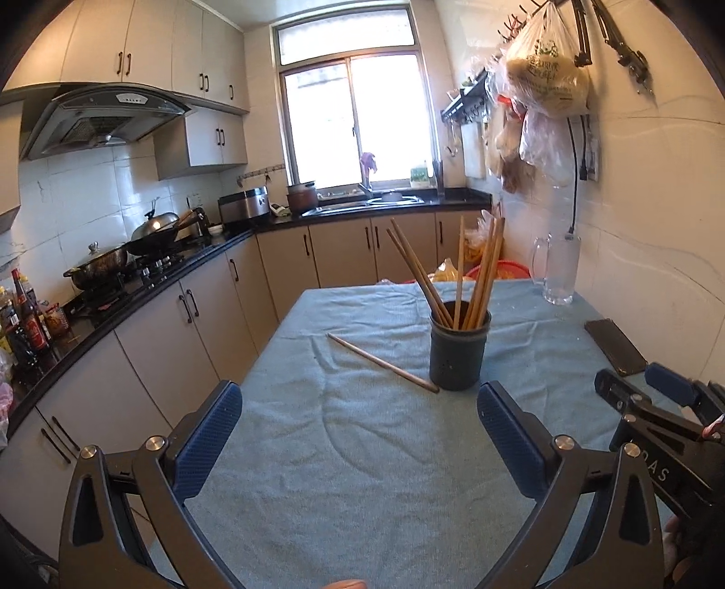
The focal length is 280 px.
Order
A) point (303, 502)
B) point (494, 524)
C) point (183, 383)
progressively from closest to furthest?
point (494, 524)
point (303, 502)
point (183, 383)

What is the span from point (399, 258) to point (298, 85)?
5.476 feet

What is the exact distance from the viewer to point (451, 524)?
188mm

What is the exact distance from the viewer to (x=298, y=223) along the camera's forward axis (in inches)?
62.01

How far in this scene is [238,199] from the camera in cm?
151.0

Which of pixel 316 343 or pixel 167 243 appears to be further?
pixel 167 243

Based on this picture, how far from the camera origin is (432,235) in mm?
1520

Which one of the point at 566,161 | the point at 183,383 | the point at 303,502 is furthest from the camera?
the point at 183,383

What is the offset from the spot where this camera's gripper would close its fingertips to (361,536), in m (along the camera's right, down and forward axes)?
(0.001, 0.182, 0.060)

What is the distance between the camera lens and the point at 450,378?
13.67 inches

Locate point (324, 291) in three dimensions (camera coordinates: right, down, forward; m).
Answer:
(-0.092, -0.028, 0.714)

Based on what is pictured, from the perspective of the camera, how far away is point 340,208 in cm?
176.2

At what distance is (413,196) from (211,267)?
4.624ft

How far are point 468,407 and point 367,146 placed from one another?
2063mm

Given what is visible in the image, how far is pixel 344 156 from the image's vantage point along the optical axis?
196.7 centimetres

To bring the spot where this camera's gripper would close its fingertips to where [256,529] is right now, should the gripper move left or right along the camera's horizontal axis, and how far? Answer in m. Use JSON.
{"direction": "left", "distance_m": 0.103}

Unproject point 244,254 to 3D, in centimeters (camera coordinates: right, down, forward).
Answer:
(-66.9, -27.1, 149.6)

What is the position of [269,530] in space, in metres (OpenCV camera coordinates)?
(-0.089, 0.225, 0.194)

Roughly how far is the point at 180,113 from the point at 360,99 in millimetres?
1352

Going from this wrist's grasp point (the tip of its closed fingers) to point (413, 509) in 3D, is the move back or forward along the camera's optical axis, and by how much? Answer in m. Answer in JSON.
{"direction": "forward", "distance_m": 0.081}

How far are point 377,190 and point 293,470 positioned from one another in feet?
6.593

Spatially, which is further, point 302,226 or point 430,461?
point 302,226

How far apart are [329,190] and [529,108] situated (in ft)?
5.669

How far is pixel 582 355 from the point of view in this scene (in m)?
0.354

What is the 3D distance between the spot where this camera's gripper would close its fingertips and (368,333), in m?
0.383

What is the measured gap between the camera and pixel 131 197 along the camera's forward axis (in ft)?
3.592

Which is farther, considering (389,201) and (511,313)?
(389,201)
